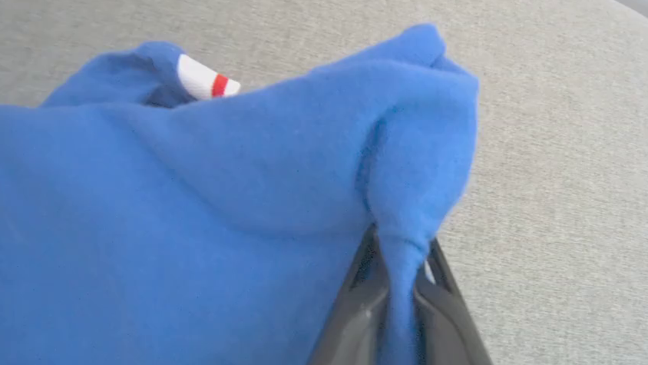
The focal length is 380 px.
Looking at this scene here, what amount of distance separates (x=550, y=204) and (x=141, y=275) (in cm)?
21.0

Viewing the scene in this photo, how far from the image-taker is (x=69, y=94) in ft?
0.458

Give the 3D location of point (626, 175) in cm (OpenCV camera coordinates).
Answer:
(20.3, -0.5, 22.5)

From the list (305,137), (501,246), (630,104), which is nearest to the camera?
(305,137)

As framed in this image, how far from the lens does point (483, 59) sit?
0.799ft

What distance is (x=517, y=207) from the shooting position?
8.08 inches

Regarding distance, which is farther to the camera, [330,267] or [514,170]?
[514,170]

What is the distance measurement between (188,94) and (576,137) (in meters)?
0.231

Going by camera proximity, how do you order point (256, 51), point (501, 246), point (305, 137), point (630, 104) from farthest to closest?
point (630, 104) > point (256, 51) > point (501, 246) > point (305, 137)

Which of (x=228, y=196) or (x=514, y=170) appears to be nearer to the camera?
(x=228, y=196)

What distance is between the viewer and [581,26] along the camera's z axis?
0.275 meters

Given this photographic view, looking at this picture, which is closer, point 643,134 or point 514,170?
point 514,170

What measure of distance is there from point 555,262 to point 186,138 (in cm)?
19.7

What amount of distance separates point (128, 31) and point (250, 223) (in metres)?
0.168

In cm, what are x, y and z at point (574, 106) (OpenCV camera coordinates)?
(17.3, -5.3, 23.9)

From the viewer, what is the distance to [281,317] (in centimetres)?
10.3

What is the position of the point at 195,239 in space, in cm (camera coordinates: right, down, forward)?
(-3.4, 1.6, 10.9)

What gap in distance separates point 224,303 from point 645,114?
31.4 centimetres

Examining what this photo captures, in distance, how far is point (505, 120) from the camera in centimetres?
22.6

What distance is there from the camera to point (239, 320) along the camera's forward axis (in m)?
0.103

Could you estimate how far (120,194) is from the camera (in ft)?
0.371

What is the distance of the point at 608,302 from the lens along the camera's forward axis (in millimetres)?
193

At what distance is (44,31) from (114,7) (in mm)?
36
